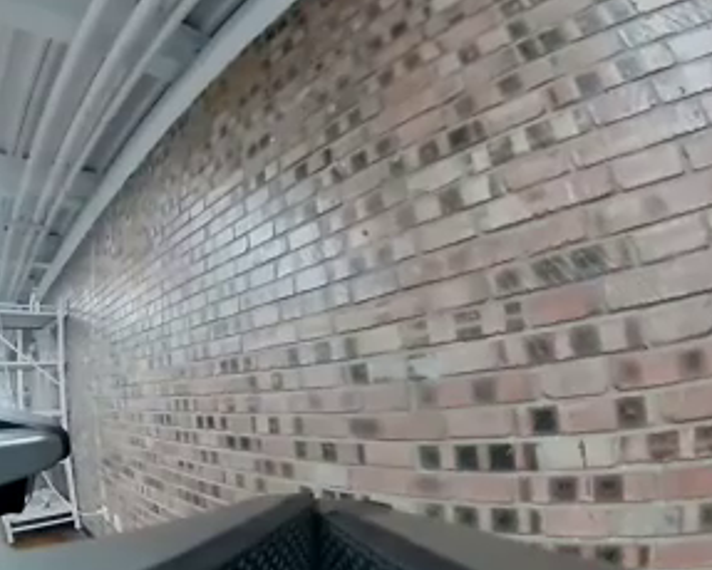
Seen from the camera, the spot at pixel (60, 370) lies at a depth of 2.5 m.
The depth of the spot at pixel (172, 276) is 1.4 m.
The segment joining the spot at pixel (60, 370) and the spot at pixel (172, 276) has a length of 2.2 m.
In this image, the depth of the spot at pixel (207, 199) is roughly 1.3 m.
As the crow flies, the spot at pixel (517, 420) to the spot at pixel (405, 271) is 0.4 m.
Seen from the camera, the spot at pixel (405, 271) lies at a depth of 0.8 m.
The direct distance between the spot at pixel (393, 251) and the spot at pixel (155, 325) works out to 1.2 m.
